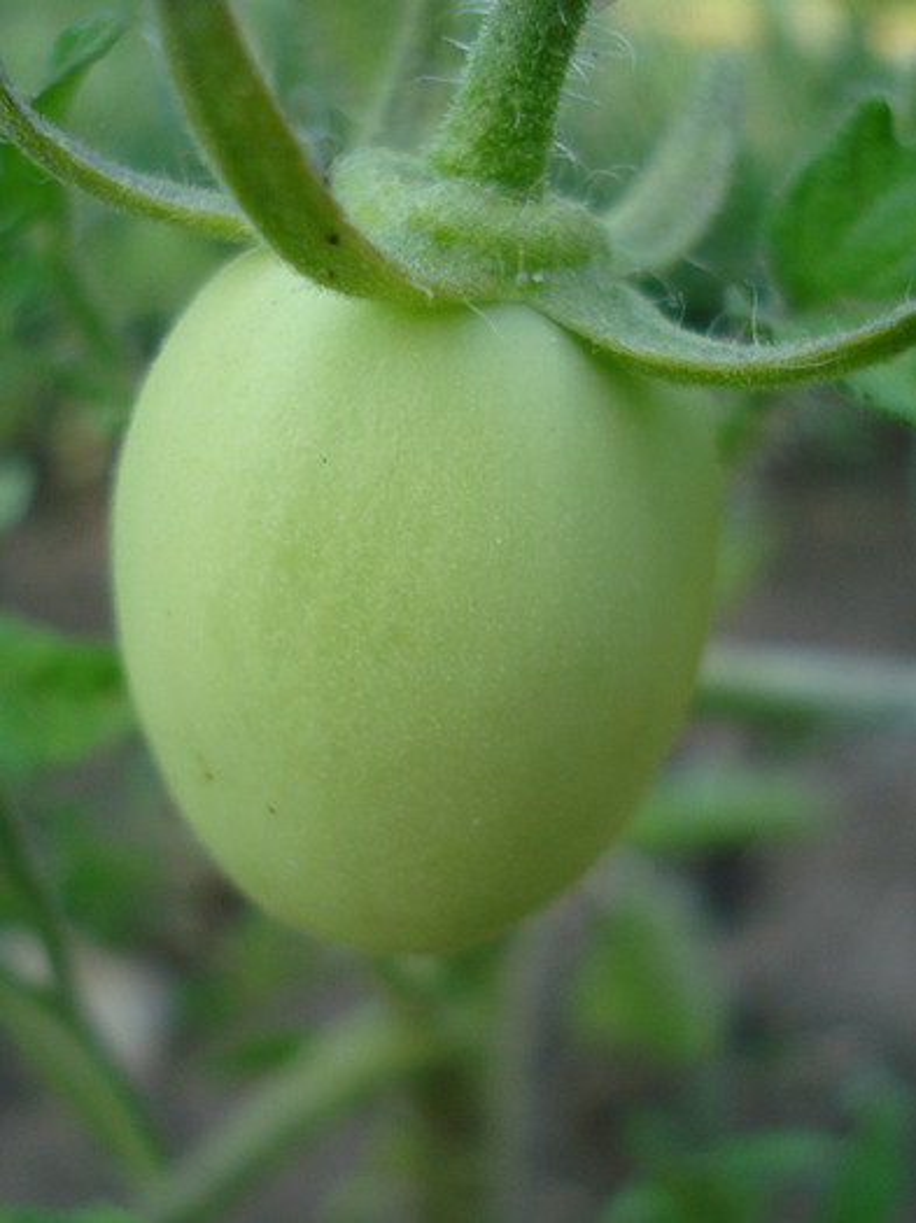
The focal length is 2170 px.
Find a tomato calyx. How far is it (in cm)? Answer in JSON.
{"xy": [464, 227], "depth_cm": 13.4}
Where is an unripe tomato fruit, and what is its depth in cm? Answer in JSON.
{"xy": [409, 602], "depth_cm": 12.5}
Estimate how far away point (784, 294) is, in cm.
15.4
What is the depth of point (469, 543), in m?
0.125
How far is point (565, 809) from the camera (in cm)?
13.3
